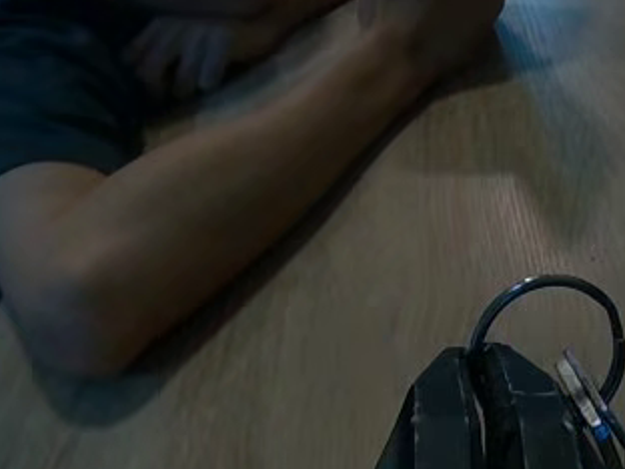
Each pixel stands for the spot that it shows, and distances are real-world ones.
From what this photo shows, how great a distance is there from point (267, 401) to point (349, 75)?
8.28 inches

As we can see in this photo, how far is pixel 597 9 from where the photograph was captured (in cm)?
52.8

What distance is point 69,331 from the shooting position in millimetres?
355

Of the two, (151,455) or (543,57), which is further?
(543,57)

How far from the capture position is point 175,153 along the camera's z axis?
39.6 cm

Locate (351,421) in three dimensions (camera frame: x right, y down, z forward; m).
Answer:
(0.015, 0.071, 0.304)

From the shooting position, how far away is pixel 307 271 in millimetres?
395

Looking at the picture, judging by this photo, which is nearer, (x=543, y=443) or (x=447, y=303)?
(x=543, y=443)

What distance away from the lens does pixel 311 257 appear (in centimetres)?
40.3

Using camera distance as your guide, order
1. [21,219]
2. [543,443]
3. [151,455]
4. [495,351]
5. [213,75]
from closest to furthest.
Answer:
1. [543,443]
2. [495,351]
3. [151,455]
4. [21,219]
5. [213,75]

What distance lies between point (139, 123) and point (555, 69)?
0.283 m

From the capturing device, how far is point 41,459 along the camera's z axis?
348 millimetres

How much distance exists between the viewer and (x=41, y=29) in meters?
0.569

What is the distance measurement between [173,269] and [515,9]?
33.4 cm

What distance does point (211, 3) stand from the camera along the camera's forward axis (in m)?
0.608

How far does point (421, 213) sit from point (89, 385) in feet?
0.577

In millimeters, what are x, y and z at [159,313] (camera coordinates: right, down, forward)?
(-67, 35, 367)

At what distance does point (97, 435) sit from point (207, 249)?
94 mm

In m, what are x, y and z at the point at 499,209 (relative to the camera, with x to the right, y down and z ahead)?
(0.090, -0.012, 0.383)

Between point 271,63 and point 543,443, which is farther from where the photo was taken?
point 271,63

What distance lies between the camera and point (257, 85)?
23.32 inches

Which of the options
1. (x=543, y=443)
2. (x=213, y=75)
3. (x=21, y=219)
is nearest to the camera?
(x=543, y=443)

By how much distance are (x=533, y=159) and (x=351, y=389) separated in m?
0.168
